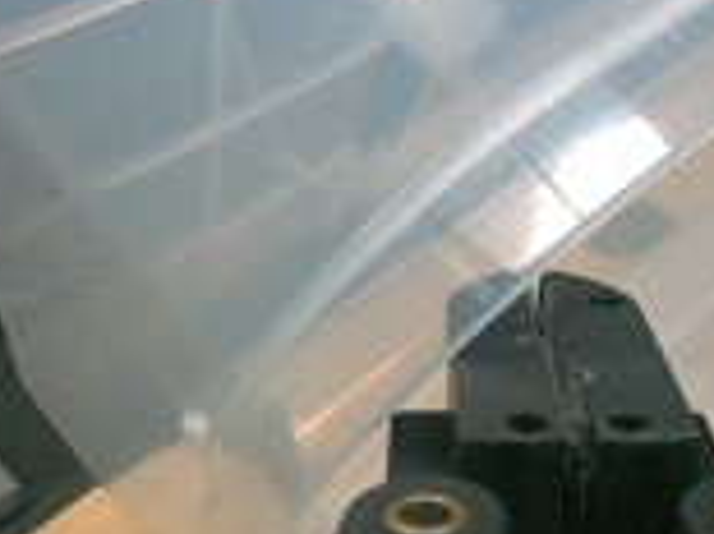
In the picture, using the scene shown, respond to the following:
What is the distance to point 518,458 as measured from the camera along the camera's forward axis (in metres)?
0.085

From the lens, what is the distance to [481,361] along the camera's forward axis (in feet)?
0.332

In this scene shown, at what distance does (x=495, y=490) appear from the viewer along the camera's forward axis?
0.085m

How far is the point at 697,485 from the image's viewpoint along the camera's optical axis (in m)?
0.077

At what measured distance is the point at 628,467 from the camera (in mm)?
83

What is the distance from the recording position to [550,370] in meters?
0.099

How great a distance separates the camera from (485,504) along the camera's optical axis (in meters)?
0.077

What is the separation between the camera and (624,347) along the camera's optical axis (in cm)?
10.2

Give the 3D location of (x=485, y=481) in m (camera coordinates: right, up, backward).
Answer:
(0.011, -0.019, -0.085)

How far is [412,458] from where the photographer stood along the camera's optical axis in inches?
3.67
